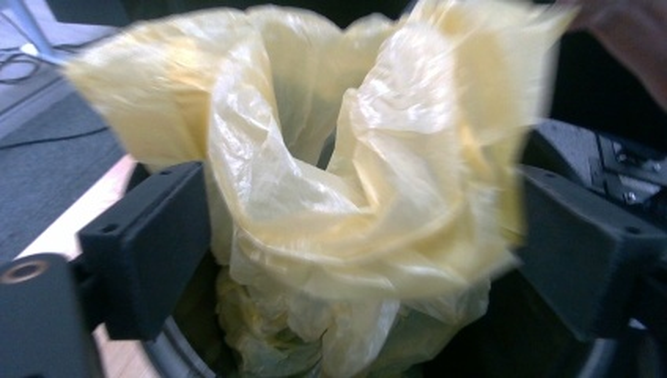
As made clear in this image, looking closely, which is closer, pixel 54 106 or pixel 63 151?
pixel 63 151

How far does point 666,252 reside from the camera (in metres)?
0.061

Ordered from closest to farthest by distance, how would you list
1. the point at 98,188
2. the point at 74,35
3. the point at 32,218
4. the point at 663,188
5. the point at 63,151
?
1. the point at 98,188
2. the point at 32,218
3. the point at 63,151
4. the point at 663,188
5. the point at 74,35

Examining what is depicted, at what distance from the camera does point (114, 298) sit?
66mm

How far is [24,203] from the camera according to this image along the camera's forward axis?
1178mm

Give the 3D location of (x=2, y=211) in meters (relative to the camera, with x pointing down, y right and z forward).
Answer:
(0.077, -1.124, 1.151)

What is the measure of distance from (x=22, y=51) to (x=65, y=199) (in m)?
1.015

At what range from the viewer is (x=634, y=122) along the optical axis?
4.698 feet

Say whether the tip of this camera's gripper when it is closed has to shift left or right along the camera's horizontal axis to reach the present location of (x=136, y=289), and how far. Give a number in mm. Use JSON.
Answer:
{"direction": "left", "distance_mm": 43}

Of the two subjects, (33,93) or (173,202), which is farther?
(33,93)

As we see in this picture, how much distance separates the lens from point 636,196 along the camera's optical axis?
4.709ft

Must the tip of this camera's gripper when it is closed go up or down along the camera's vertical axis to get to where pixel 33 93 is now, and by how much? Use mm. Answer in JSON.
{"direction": "up", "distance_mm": 421}

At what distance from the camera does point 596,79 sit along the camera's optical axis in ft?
4.331

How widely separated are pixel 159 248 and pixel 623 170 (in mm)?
1972

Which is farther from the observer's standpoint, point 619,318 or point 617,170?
point 617,170

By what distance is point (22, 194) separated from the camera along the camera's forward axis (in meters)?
1.200

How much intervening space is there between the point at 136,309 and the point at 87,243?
0.052 ft

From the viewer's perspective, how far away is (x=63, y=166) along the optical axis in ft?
4.238

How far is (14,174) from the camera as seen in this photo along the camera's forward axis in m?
1.248

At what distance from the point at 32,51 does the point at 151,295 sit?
2.261 meters

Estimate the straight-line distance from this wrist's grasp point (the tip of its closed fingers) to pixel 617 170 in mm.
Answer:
1894

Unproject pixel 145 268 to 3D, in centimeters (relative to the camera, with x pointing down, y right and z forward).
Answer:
(1.6, -3.8, 6.8)

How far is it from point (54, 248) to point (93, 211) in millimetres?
61

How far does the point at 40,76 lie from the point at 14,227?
86.4 centimetres

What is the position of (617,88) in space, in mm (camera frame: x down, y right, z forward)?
(-393, 1116, 1331)

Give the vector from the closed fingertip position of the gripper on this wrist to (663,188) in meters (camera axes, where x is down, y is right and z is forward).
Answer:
(0.001, 1.413, 1.351)

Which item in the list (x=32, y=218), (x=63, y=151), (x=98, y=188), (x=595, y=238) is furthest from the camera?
(x=63, y=151)
